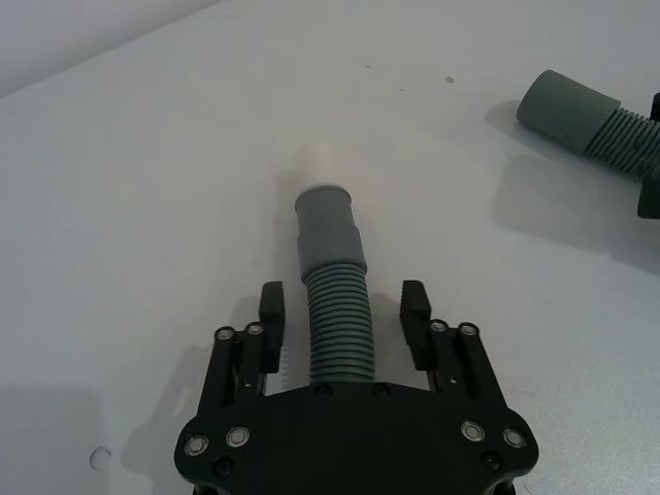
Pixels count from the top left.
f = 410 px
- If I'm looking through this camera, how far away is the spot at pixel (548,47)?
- Depth: 0.275 m.
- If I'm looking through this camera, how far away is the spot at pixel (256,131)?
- Depth: 0.214 m.
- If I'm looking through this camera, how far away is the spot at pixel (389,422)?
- Depth: 0.095 m.
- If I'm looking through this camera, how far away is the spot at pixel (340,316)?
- Depth: 0.138 m.
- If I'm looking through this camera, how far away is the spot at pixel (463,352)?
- Depth: 0.129 m.
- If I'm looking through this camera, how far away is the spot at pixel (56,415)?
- Depth: 0.141 m.
